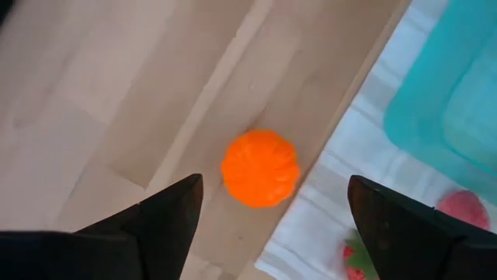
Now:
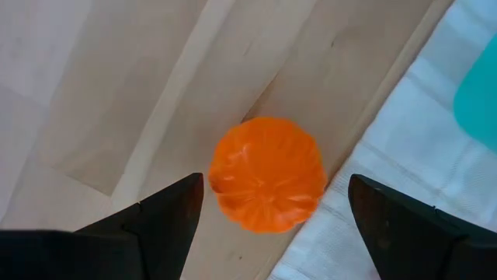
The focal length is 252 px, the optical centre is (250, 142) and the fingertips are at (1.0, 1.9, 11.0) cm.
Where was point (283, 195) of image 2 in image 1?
[271, 177]
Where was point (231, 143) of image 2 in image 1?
[238, 145]
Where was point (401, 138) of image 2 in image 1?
[351, 147]
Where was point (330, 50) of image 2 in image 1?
[303, 87]
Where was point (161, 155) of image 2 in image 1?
[187, 157]
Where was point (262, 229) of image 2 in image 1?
[256, 204]
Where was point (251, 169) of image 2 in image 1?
[251, 160]
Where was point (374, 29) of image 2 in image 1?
[329, 75]
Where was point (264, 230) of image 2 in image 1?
[258, 204]
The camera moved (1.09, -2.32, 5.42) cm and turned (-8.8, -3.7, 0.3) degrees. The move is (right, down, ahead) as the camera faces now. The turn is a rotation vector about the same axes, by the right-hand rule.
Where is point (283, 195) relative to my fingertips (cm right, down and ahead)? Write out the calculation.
Same point in image 1: (271, 177)
Lens distortion: small
Corrected for the turn = (271, 177) rotated by (8.8, 3.7, -0.3) degrees = (287, 138)
Shift in y = 138 - 195 = -57 px
Pixels from centre = 138 - 142 = -4 px
Depth = (focal length * move down - pixels from centre * move ahead) / shift = (252 * (-2.32) - (-4) * 5.42) / (-57) = (-584.64 - (-21.68)) / (-57) = -562.96 / (-57) = 9.9 cm
Right of the camera = (x - centre x) * depth / focal length = (283 - 250) * 9.9 / 252 = 1.3 cm
Down from the camera = (y - centre y) * depth / focal length = (195 - 142) * 9.9 / 252 = 2.1 cm
Offset = (right, down, depth) - fingertips = (1.3, 2.1, 9.9) - (1.0, 1.9, 11.0) = (0.3, 0.2, -1.1) cm
Between the fingers? yes
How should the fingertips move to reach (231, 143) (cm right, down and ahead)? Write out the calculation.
Same point in image 1: (238, 145)
Lens distortion: small
Corrected for the turn = (238, 145) rotated by (8.8, 3.7, -0.3) degrees = (254, 106)
Shift in y = 106 - 143 = -37 px
Pixels from centre = 106 - 142 = -36 px
Depth = (focal length * move down - pixels from centre * move ahead) / shift = (252 * (-2.32) - (-36) * 5.42) / (-37) = (-584.64 - (-195.12)) / (-37) = -389.52 / (-37) = 10.5 cm
Right of the camera = (x - centre x) * depth / focal length = (231 - 250) * 10.5 / 252 = -0.8 cm
Down from the camera = (y - centre y) * depth / focal length = (143 - 142) * 10.5 / 252 = 0.0 cm
Offset = (right, down, depth) - fingertips = (-0.8, 0.0, 10.5) - (1.0, 1.9, 11.0) = (-1.8, -1.9, -0.5) cm
Between the fingers? no
